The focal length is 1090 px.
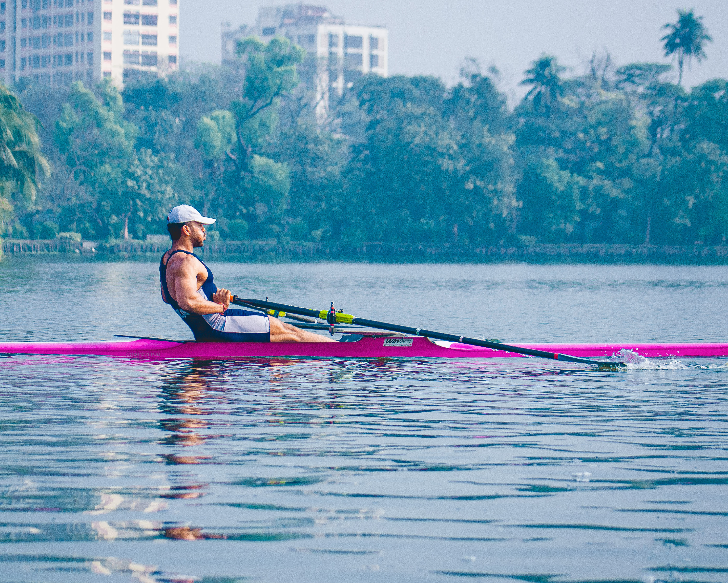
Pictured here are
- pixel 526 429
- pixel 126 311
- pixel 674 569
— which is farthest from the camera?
pixel 126 311

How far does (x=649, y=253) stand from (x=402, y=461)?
7462 centimetres

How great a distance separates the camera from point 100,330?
20044 mm

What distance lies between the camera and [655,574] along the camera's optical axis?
510 cm

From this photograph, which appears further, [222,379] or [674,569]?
[222,379]

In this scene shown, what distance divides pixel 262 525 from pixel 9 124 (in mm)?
52353

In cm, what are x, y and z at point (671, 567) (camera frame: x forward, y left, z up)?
(519, -146, -131)

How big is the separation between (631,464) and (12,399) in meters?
6.09

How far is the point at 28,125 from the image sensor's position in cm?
5536

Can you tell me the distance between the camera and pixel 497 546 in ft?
18.0

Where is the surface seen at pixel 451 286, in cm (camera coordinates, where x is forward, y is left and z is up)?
(3835, -308, 17)

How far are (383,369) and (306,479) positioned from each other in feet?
21.0

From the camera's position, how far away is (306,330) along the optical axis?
13446 millimetres

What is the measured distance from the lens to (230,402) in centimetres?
1045

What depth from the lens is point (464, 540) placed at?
558 cm

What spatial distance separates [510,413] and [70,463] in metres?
4.24

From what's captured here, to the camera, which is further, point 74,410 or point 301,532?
point 74,410

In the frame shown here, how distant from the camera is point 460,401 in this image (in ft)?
35.2

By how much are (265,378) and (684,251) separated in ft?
232

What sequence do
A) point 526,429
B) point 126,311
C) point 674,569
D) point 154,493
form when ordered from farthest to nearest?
1. point 126,311
2. point 526,429
3. point 154,493
4. point 674,569

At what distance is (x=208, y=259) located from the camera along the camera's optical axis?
242 feet

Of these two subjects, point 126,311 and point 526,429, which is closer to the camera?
point 526,429

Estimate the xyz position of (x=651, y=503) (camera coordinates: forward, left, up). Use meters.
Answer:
(6.37, -1.67, -1.23)
